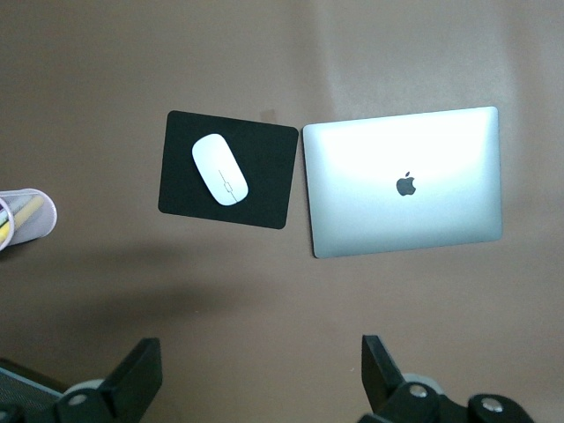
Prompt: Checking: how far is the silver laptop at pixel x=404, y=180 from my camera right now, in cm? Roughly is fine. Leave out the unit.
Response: 53

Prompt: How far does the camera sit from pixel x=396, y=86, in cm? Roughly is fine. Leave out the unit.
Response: 52

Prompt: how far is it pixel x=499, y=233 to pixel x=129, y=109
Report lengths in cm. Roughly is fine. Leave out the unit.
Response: 62

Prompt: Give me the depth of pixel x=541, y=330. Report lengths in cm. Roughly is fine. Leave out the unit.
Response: 57

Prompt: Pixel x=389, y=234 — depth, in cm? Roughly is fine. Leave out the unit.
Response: 54

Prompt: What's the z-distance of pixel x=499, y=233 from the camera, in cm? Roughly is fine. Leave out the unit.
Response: 55

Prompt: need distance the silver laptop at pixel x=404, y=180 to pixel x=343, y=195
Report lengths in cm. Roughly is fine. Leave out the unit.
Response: 10

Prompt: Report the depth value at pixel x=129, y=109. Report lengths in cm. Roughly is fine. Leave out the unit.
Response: 53

